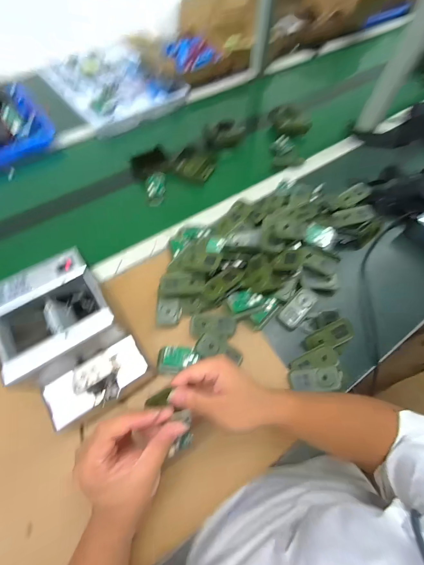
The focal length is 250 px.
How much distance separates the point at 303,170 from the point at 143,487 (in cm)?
67.2

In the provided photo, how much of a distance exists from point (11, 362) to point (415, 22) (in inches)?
35.71

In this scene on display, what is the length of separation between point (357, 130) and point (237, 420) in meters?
0.793

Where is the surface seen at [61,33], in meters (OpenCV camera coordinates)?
(-1.057, -1.758, 1.776)

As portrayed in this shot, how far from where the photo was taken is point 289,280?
46.7 centimetres

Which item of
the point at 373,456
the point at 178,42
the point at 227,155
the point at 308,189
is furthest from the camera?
the point at 178,42

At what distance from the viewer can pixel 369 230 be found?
0.513 m

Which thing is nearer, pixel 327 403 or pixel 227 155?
pixel 327 403

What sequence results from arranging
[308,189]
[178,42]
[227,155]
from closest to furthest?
[308,189]
[227,155]
[178,42]

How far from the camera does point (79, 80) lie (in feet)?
2.538

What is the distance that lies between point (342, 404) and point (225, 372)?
0.189m

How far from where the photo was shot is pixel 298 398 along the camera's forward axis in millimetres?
393

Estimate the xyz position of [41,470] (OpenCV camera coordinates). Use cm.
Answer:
(-22.8, 25.0, 33.6)

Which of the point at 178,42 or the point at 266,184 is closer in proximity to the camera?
the point at 266,184

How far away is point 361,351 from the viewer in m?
0.438

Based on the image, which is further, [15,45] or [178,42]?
[15,45]

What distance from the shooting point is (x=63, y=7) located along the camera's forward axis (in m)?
1.673

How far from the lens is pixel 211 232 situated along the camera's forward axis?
510 mm

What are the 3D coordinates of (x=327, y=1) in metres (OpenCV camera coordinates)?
(0.468, -1.138, 1.018)

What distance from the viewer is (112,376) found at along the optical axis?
1.085 feet

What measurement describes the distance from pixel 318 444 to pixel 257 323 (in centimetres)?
19.4

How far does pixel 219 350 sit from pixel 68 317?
223 millimetres

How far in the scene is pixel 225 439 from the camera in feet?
1.342
